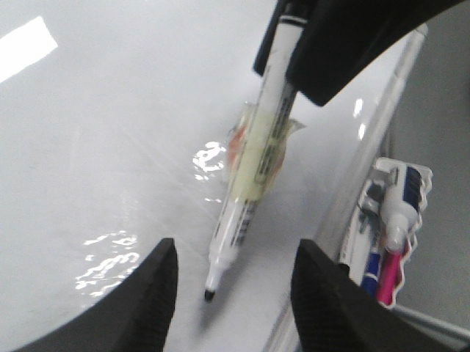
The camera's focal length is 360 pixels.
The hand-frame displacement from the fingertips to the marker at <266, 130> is 1.5cm to the right, 3.0cm up and 5.2cm forward.
